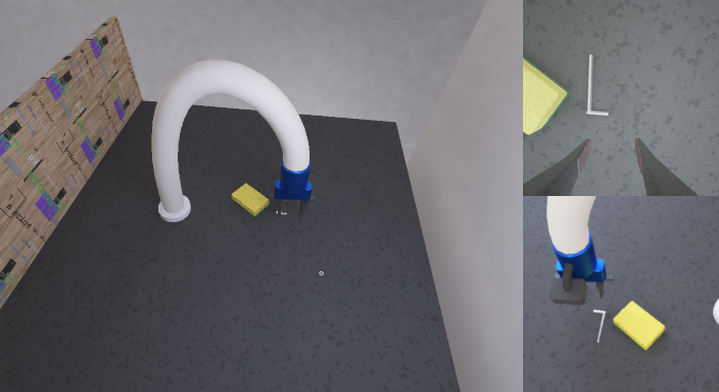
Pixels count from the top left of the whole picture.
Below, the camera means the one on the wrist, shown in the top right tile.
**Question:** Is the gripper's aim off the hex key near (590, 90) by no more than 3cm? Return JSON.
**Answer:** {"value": false}

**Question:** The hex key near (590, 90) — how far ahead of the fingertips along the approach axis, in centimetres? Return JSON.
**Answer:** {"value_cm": 2.1}

